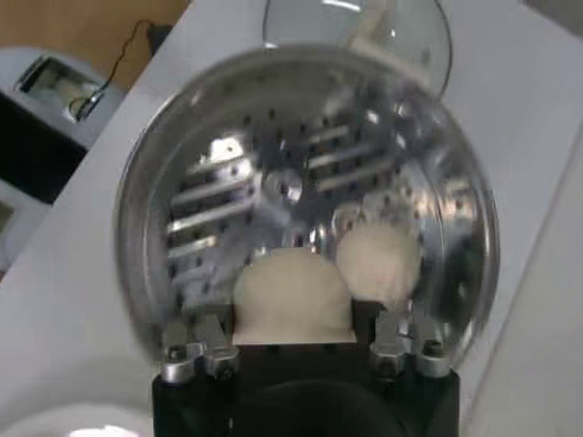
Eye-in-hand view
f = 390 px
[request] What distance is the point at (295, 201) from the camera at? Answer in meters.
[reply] approximately 0.37 meters
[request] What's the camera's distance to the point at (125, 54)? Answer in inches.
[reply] approximately 49 inches
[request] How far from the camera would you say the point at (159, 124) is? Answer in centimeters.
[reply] approximately 29 centimeters
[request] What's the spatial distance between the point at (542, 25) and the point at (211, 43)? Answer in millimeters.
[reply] approximately 524 millimeters
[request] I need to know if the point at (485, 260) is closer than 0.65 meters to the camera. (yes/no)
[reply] yes
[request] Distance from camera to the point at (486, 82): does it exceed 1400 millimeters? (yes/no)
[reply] no
